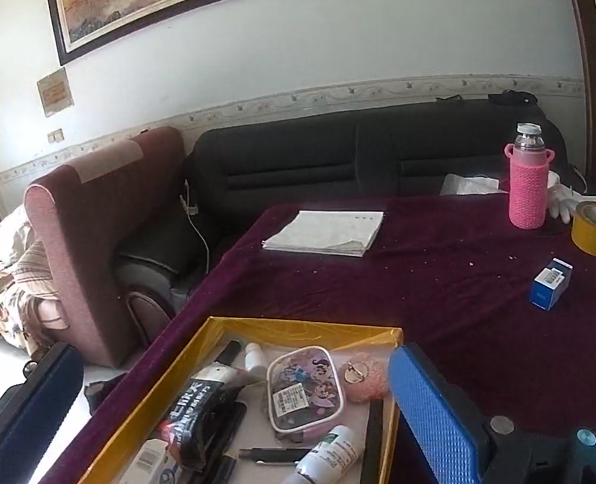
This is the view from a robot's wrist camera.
[request] How far away from the viewer does the spot at pixel (12,109) sit (meters)? Format: JSON
[reply] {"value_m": 1.95}
[request] How far away from the viewer does the spot at pixel (111,407) sit (meters)? Format: JSON
[reply] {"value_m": 0.32}
[request] How far away from the viewer does the spot at pixel (511,106) sit (meters)? Format: JSON
[reply] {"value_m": 1.38}
[request] How far away from the viewer does the spot at pixel (127,345) sit (meters)? Format: JSON
[reply] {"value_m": 1.41}
[request] How far away from the viewer does the spot at pixel (184,149) sit (meters)? Format: JSON
[reply] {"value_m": 1.88}
[request] How far away from the viewer does the spot at pixel (275,116) sit (meters)? Format: JSON
[reply] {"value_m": 1.76}
